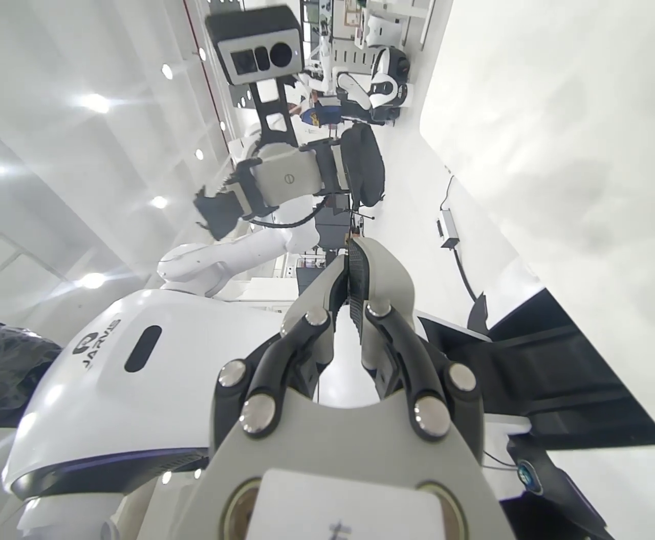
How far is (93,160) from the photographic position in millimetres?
3657

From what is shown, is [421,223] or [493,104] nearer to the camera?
[493,104]

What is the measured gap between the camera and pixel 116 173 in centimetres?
400.4

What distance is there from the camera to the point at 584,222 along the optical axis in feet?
0.735

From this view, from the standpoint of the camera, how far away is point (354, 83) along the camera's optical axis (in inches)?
105.02

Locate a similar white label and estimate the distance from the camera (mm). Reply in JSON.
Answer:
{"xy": [349, 504], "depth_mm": 45}

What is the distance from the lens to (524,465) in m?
0.589

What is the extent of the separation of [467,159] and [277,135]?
33.3cm

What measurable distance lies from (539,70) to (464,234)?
4.328 ft

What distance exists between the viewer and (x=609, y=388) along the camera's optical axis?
0.445 meters

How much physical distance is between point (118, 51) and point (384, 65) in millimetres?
4796

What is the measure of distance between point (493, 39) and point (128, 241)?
582.5 centimetres

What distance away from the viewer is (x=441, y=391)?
0.063 meters

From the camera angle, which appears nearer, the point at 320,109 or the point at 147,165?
the point at 320,109

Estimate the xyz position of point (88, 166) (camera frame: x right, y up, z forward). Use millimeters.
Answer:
(-4086, 1355, 3599)

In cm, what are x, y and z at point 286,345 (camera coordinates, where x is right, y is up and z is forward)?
(-2.0, -3.1, 7.5)

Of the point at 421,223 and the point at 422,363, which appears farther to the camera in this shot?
the point at 421,223

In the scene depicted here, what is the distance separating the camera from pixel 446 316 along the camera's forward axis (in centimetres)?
167.0
